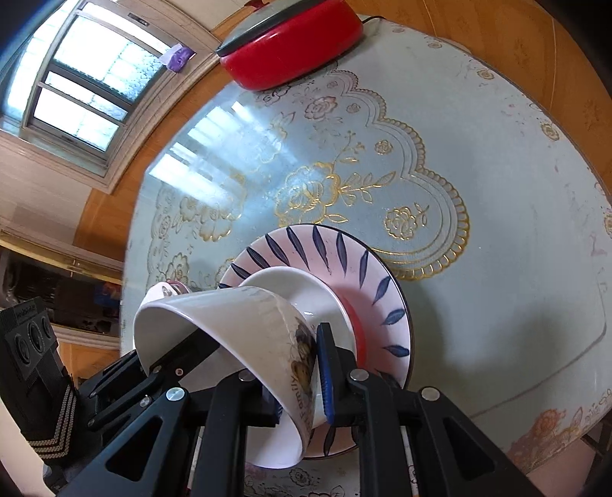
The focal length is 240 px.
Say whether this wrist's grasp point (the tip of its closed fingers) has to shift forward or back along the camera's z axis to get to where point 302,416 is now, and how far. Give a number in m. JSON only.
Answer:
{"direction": "back", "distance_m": 0.055}

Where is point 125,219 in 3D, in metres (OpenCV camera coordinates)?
(-1.559, -0.414, 1.635)

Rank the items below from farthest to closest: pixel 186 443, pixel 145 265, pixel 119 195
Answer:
pixel 119 195, pixel 145 265, pixel 186 443

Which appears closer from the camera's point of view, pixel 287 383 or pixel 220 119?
pixel 287 383

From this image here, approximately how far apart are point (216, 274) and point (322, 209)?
0.167m

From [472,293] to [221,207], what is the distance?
339 millimetres

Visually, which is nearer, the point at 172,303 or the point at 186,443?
the point at 186,443

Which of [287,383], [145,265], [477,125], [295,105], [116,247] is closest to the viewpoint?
[287,383]

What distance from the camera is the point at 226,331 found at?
0.247 ft

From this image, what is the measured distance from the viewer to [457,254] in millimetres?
160

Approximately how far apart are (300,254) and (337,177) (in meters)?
0.106

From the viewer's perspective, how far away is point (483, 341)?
0.132m

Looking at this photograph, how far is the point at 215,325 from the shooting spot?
7.5 centimetres

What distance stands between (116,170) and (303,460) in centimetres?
187.6

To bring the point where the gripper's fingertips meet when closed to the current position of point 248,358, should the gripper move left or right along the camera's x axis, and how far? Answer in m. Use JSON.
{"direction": "left", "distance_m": 0.018}

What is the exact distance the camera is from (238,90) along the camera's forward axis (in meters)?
0.484

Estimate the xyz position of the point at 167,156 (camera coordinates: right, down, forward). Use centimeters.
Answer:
(-43.3, -35.4, 61.4)

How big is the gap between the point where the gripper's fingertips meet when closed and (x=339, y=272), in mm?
64

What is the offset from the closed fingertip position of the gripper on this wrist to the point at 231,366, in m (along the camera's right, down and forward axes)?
(-0.052, 0.037, 0.025)

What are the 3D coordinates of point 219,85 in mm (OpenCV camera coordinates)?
(-446, -987, 945)

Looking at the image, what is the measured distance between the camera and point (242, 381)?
0.074 metres

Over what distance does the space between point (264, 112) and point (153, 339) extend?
16.33 inches

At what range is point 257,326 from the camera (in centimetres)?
8.6

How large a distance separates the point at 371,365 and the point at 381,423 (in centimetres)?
9.8

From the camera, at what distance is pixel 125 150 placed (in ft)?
3.596

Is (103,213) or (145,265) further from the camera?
(103,213)

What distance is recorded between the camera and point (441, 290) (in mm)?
162
